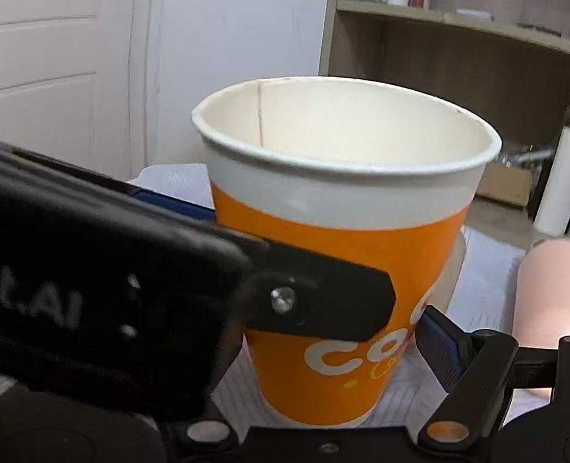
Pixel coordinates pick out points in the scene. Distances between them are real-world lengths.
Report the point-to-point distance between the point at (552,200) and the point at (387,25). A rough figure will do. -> about 20 inches
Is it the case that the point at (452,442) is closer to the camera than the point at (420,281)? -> yep
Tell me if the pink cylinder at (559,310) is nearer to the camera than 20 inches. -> yep
